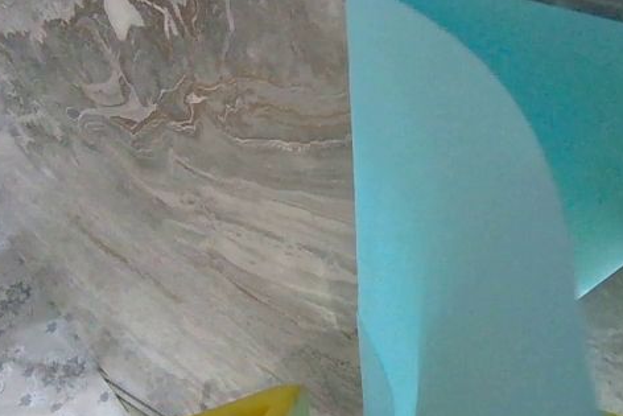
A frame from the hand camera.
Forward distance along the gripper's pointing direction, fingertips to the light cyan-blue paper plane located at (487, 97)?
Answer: 0.019 metres
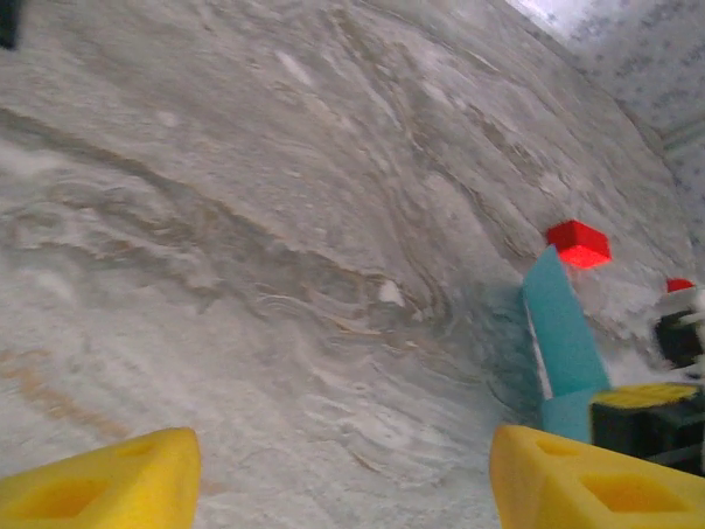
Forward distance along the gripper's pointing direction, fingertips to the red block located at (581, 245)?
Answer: 0.339 metres
